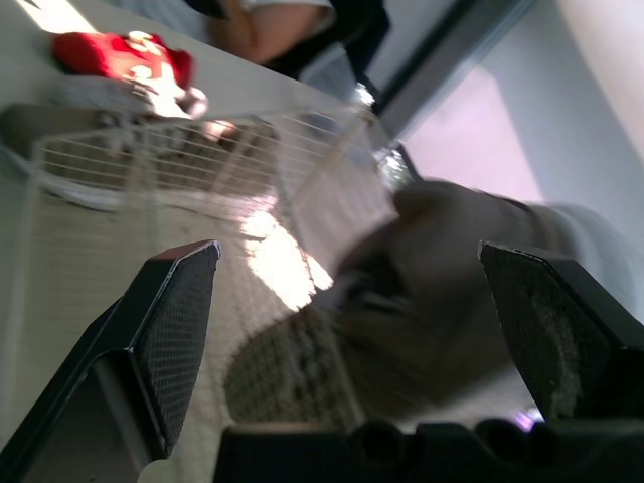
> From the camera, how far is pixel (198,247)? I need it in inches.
4
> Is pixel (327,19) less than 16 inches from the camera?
No
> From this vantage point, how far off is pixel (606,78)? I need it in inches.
35
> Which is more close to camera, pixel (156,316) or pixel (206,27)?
pixel (156,316)
